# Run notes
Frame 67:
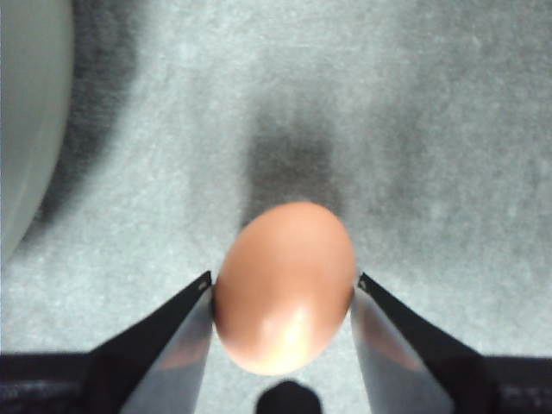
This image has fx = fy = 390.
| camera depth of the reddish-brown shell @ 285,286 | 105 mm |
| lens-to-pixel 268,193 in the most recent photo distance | 145 mm |
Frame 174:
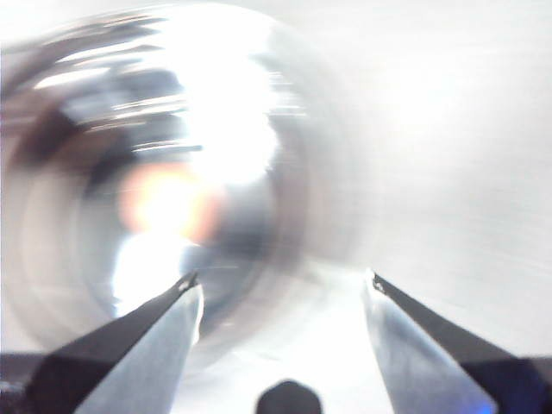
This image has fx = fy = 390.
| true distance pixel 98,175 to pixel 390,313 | 275 mm |
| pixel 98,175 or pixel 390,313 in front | Pixel 390,313 |
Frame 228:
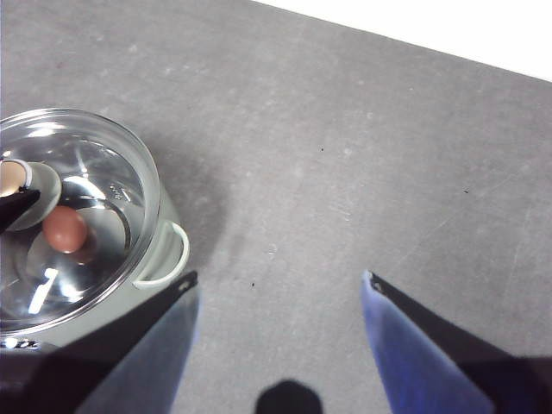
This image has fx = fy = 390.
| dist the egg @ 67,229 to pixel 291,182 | 293 mm |
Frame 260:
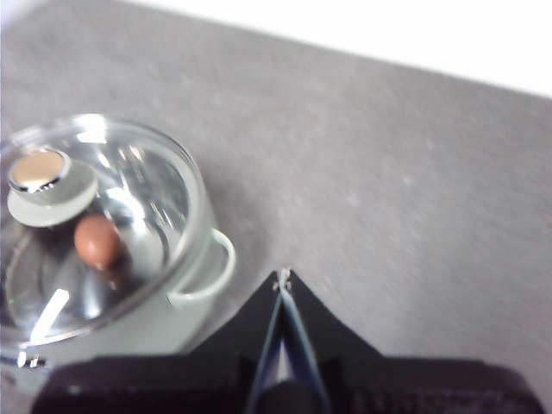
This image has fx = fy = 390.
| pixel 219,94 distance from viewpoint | 659 mm |
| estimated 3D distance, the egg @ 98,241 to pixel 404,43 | 600 mm |
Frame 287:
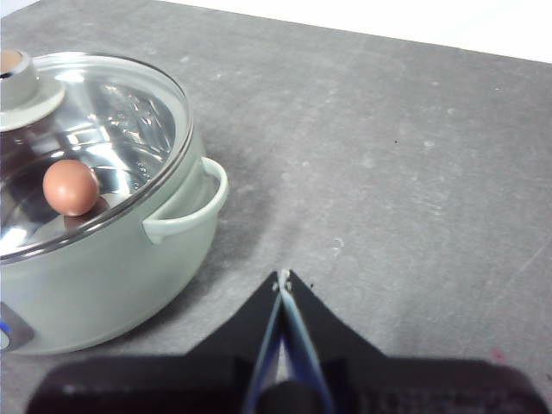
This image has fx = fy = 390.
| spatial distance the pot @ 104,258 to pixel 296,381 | 183 mm |
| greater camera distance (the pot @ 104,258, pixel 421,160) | Pixel 421,160 |
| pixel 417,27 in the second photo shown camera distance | 383 mm |
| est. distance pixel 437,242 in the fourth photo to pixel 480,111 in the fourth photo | 280 mm |
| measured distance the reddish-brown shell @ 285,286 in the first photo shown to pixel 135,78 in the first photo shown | 97 mm |
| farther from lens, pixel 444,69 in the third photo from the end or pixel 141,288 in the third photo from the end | Pixel 444,69 in the third photo from the end |
